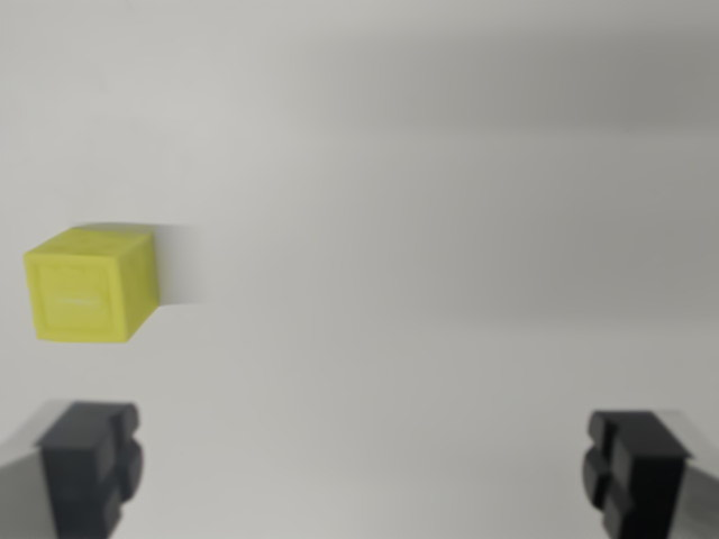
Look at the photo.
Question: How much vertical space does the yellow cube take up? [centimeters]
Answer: 5.4 cm

